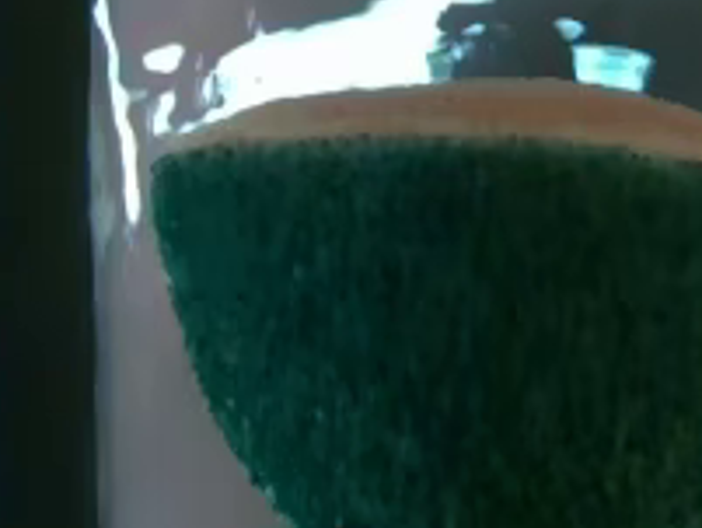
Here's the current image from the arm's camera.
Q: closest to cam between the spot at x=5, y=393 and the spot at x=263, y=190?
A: The spot at x=263, y=190.
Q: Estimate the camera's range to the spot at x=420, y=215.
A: 7.6 cm.
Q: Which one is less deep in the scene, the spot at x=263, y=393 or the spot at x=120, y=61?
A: The spot at x=263, y=393.
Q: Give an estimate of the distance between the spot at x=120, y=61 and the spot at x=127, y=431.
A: 7.3 cm.
